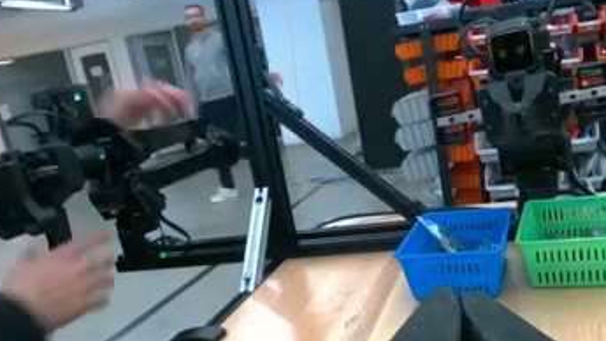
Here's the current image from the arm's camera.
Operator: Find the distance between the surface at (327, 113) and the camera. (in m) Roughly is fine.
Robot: About 4.6 m.
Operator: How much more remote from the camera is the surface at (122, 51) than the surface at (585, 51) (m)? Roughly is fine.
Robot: About 2.7 m.
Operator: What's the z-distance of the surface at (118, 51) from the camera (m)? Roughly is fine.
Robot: About 4.7 m.
